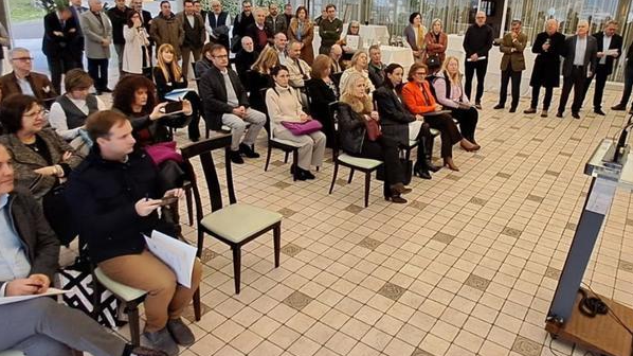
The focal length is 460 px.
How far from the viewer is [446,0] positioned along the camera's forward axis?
37.4 ft

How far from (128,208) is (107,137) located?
0.37m

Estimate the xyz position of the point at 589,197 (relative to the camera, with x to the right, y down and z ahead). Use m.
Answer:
(1.39, 0.10, 2.22)

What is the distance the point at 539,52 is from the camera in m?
6.96

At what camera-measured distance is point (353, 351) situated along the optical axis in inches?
99.7

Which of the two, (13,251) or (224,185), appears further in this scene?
(224,185)

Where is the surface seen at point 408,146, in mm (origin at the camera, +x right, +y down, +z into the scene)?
(922, -314, 4496)

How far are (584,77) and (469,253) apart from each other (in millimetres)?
5336

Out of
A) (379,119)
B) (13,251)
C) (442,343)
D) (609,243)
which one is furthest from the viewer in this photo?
(379,119)

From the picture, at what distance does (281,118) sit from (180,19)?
438 cm

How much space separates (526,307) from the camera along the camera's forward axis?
286 cm

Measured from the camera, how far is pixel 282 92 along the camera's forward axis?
15.4 ft

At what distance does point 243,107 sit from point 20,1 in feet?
18.6

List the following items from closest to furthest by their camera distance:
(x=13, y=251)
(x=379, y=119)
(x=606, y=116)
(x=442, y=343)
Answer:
(x=13, y=251) → (x=442, y=343) → (x=379, y=119) → (x=606, y=116)

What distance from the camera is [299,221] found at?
3.92 metres

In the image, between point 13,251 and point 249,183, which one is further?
point 249,183

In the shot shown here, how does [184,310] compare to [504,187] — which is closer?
[184,310]

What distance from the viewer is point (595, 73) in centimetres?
749

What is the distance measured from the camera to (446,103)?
17.7ft

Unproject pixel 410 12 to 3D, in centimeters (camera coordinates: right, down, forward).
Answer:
(258, -455, 1215)

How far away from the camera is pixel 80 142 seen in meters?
3.27

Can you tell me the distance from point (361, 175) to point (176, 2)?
819 centimetres

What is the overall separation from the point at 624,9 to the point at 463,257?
897 centimetres
